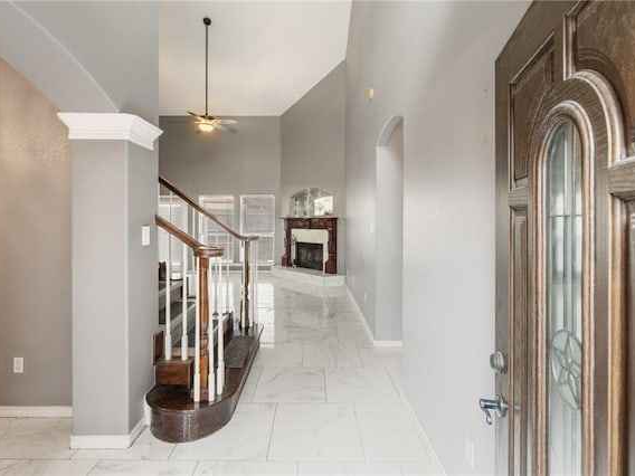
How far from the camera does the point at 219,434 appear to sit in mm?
2396

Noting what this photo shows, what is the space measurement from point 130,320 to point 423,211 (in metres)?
2.00

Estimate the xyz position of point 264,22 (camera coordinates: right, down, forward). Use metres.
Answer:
(-1.01, -4.07, 6.81)

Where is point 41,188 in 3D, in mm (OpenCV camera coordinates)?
(-1979, -357, 2553)

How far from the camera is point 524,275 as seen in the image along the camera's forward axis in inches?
36.8

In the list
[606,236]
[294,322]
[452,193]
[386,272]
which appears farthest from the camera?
[294,322]

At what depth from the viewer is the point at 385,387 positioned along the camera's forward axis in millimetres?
3099

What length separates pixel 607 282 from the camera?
0.59m

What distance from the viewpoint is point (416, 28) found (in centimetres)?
251

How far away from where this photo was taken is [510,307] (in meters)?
1.03

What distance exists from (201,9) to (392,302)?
19.5 feet

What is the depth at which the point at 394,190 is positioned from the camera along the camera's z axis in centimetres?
412

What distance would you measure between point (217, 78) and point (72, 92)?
282 inches

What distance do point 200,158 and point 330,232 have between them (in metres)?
4.35

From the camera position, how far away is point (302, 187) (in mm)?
9346

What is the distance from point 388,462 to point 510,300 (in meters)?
1.60

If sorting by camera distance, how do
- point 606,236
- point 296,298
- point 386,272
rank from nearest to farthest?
point 606,236 < point 386,272 < point 296,298

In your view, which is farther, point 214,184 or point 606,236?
point 214,184

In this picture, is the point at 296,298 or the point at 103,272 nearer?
the point at 103,272

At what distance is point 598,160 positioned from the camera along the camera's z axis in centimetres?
62

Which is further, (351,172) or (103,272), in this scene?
(351,172)

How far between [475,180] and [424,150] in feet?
2.74

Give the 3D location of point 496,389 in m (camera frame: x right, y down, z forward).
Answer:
(0.56, 0.47, 1.13)
